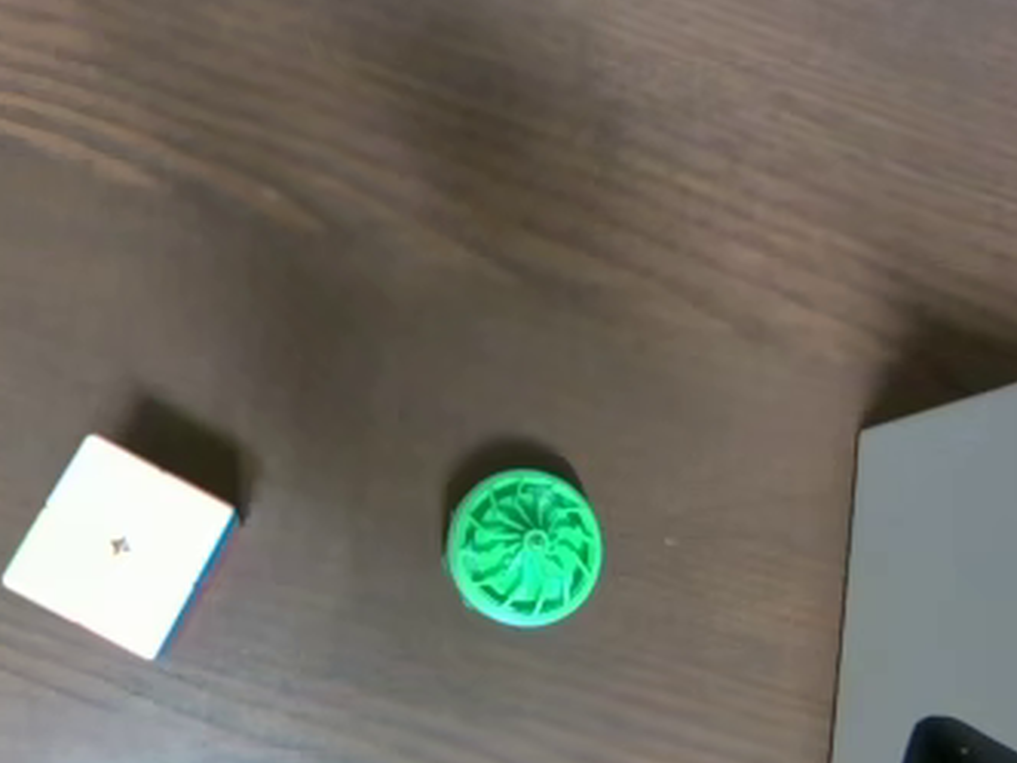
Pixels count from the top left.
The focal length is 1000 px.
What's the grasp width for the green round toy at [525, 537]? 5.1 cm
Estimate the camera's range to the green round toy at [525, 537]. 32.9 cm
